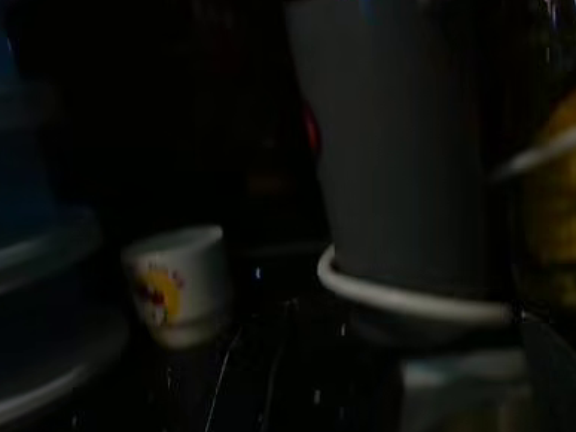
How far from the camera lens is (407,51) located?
13.50 inches

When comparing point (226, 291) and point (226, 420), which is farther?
point (226, 291)

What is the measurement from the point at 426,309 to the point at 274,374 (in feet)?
0.943

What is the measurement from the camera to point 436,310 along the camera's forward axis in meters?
0.352

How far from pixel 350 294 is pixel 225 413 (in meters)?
0.306

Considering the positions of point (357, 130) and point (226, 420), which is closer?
point (226, 420)

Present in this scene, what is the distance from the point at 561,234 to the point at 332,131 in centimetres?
18.2

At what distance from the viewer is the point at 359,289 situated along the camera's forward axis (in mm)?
370

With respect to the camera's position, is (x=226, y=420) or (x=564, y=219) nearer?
(x=226, y=420)

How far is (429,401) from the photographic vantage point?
37.2cm

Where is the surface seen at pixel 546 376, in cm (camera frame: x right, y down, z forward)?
(4.0, 2.5, 8.8)

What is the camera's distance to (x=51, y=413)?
1.316 ft

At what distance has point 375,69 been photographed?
0.350m

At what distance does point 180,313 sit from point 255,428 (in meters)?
0.396

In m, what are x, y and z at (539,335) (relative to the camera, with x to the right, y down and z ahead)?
(0.042, 0.020, 0.094)

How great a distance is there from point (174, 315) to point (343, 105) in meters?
0.206

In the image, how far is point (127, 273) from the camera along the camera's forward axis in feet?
1.517

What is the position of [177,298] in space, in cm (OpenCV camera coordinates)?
(-8.1, 6.2, 45.4)

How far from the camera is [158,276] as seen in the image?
450 mm

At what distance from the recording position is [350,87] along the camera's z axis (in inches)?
14.18

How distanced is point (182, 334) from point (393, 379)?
0.559 ft
